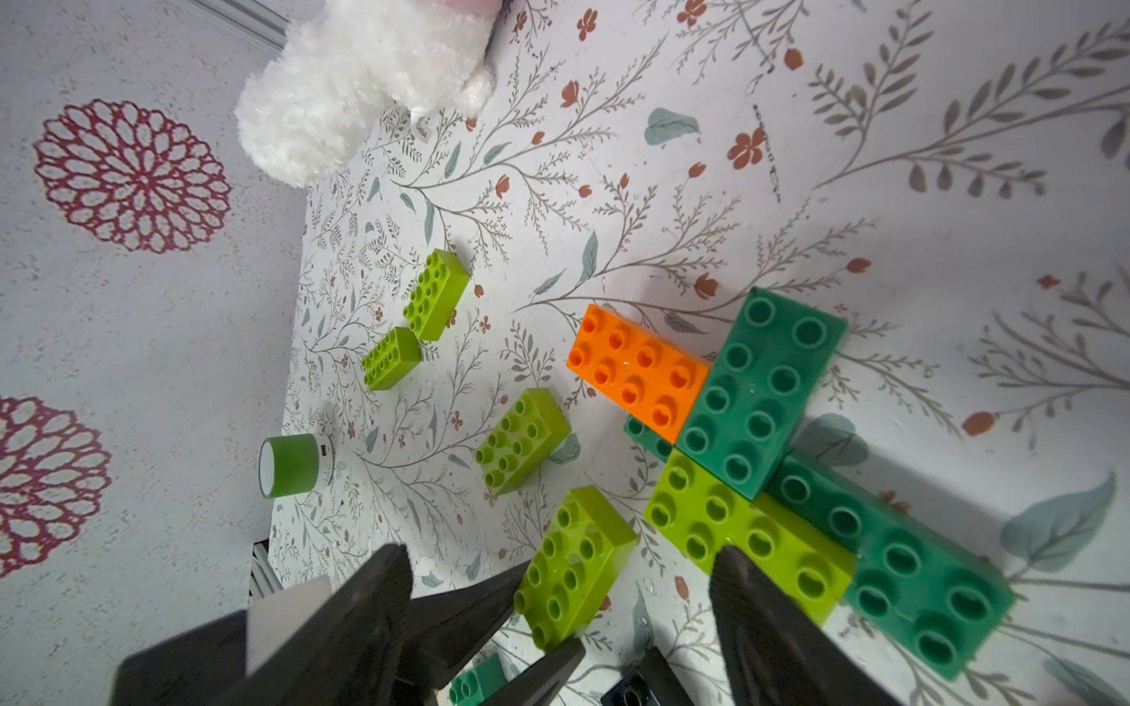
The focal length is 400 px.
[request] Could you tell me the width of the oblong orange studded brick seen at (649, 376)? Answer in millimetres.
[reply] 32 mm
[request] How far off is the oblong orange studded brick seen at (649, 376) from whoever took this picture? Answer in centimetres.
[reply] 16.6 cm
